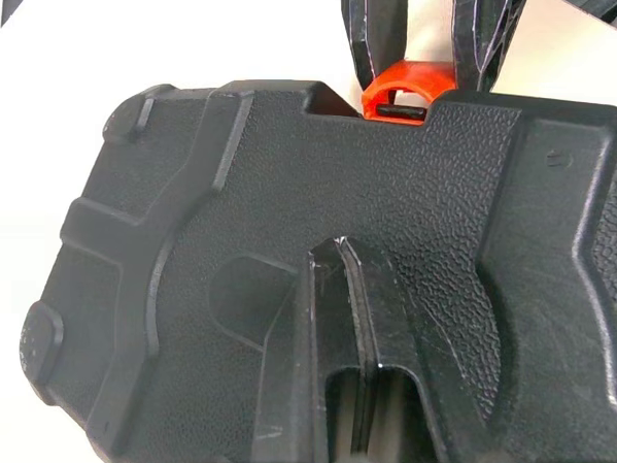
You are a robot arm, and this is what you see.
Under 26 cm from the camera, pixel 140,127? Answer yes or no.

Yes.

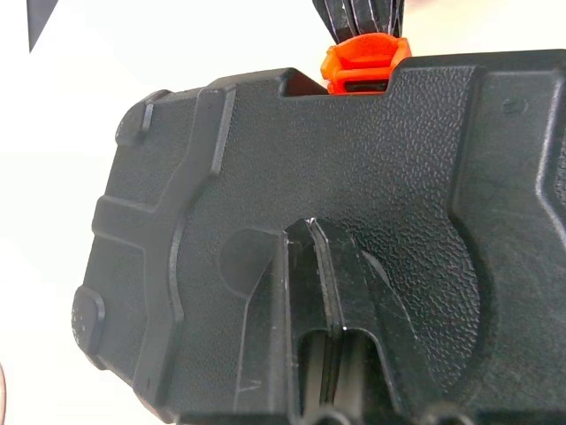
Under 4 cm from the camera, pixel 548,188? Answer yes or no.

No.

